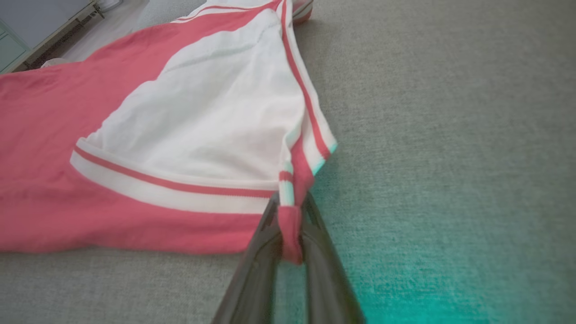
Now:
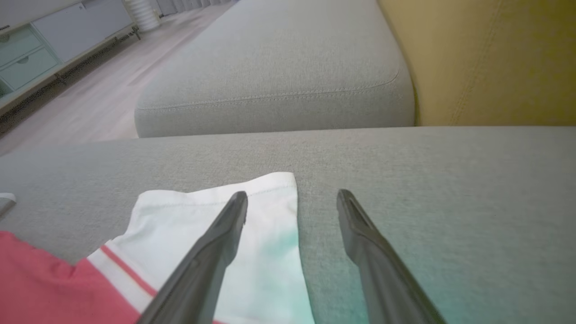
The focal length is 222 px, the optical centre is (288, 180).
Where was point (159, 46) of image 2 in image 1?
[126, 20]
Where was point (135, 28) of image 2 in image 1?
[96, 6]
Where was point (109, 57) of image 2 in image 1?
[76, 40]
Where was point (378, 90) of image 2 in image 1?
out of view
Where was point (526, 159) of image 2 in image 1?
out of view
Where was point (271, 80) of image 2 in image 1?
out of view
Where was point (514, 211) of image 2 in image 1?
out of view
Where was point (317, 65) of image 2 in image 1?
out of view
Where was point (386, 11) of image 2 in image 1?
out of view
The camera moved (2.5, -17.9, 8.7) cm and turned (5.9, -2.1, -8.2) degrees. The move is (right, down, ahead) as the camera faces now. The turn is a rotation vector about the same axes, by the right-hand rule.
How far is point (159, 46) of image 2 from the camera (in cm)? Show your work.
Same point in image 1: (126, 20)
Lens distortion: too large to triangulate
Depth ≈ 202.5 cm
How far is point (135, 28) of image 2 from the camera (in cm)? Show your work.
Same point in image 1: (96, 6)
Lens distortion: too large to triangulate
Depth ≈ 239.0 cm
